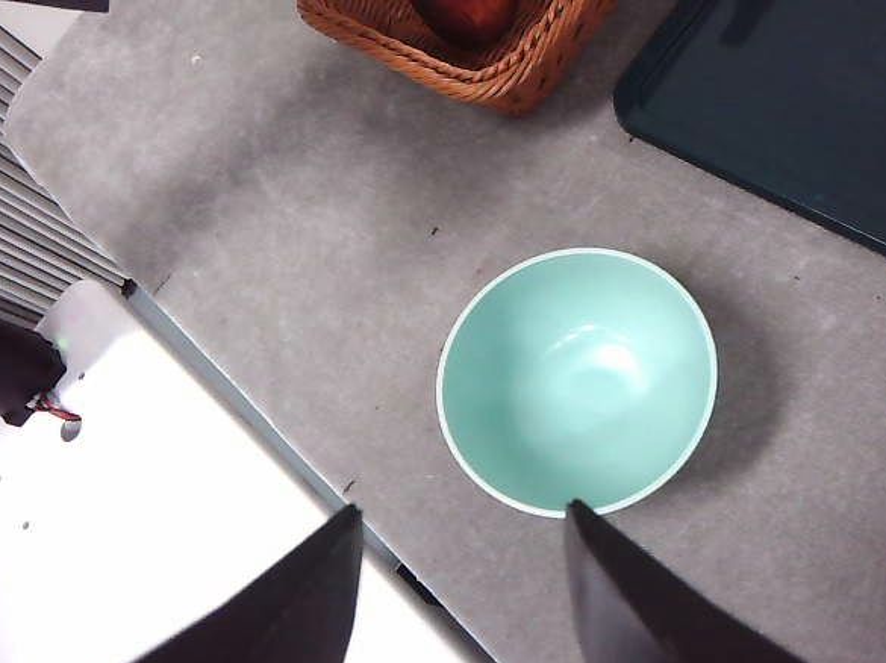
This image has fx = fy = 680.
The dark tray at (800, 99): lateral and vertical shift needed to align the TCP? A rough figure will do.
17 centimetres right, then 7 centimetres up.

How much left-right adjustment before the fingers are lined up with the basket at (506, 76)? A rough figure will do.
2 centimetres right.

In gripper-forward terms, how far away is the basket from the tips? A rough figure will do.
27 centimetres.

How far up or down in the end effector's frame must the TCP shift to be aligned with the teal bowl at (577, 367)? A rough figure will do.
6 centimetres down.

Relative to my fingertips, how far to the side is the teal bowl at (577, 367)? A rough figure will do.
6 centimetres right.

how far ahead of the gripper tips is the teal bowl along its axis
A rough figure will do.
22 centimetres.

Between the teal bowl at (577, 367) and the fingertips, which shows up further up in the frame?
The teal bowl at (577, 367).

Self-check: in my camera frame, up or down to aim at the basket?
Up.

